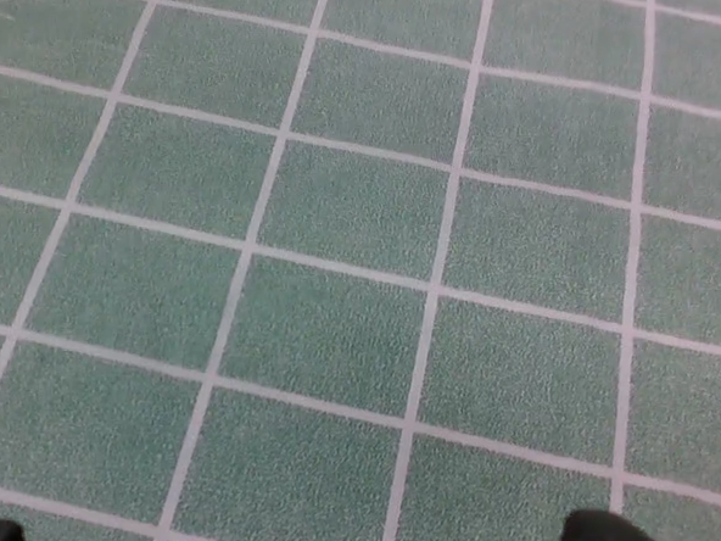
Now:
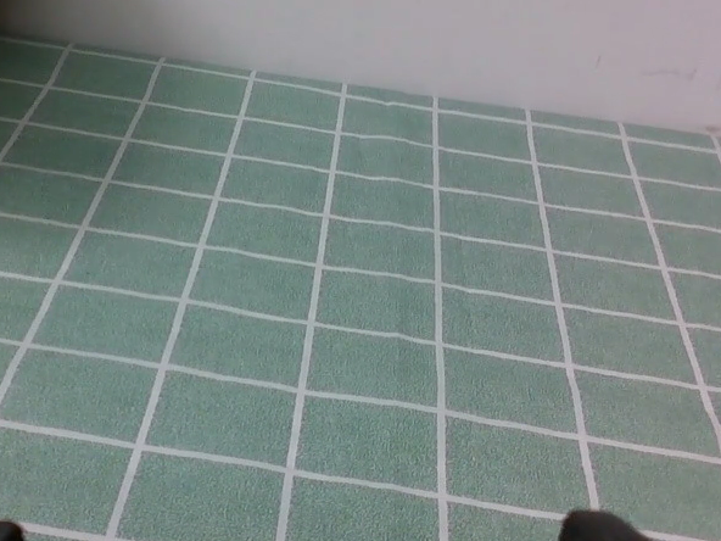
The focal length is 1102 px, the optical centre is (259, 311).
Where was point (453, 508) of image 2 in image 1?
[647, 222]
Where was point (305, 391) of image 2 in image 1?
[480, 67]
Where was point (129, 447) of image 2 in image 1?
[273, 134]
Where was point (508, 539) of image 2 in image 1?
[709, 262]
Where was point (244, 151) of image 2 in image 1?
out of view
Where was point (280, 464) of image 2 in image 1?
[446, 160]
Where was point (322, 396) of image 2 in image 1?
[500, 74]
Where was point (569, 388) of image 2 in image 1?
out of view
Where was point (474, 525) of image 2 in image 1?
[670, 244]
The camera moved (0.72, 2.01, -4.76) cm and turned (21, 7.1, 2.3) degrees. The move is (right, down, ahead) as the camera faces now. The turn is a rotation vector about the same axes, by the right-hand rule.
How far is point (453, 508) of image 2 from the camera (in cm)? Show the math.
In image 1: (647, 222)
Lens distortion: small
Without the rotation = (647, 222) rotated by (-21, -7.1, -2.3) degrees = (513, 618)
Parallax in y = 618 - 508 = 110 px
Pixels from centre = 618 - 311 = 307 px
Depth = (focal length * move down - pixels from centre * move ahead) / parallax = (1102 * 2.01 - 307 * (-4.76)) / 110 = (2215.02 - (-1461.32)) / 110 = 3676.34 / 110 = 33.4 cm
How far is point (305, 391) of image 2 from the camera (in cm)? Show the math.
In image 1: (480, 67)
Lens distortion: small
Without the rotation = (480, 67) rotated by (-21, -7.1, -2.3) degrees = (336, 471)
Parallax in y = 471 - 391 = 80 px
Pixels from centre = 471 - 311 = 160 px
Depth = (focal length * move down - pixels from centre * move ahead) / parallax = (1102 * 2.01 - 160 * (-4.76)) / 80 = (2215.02 - (-761.6)) / 80 = 2976.62 / 80 = 37.2 cm
